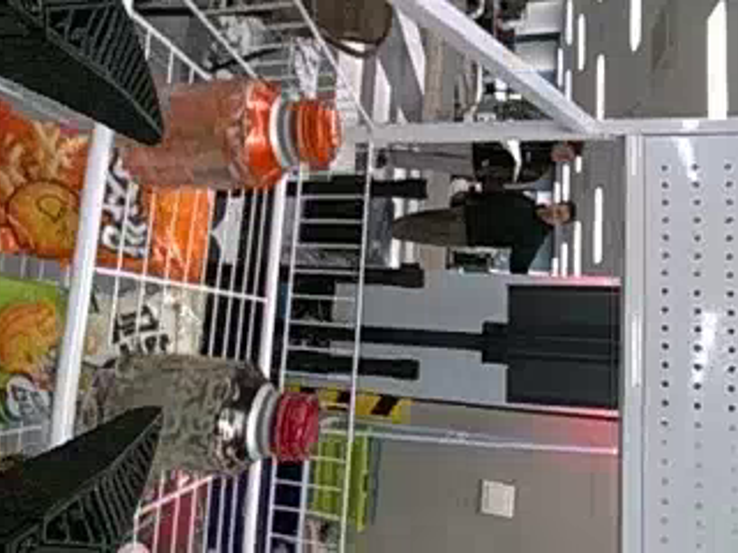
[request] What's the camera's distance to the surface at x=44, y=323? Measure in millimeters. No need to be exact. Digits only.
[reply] 492
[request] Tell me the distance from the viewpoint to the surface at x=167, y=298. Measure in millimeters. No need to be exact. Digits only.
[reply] 536
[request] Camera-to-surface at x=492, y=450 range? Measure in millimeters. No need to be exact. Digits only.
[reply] 1943
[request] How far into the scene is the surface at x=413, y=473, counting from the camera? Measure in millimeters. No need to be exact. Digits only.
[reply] 1999
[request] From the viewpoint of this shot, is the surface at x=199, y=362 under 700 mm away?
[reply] Yes
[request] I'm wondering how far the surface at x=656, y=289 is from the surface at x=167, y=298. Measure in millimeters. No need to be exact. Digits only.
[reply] 478
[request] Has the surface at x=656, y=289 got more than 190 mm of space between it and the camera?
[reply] Yes
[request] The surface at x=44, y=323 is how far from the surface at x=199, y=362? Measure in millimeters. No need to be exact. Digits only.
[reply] 304
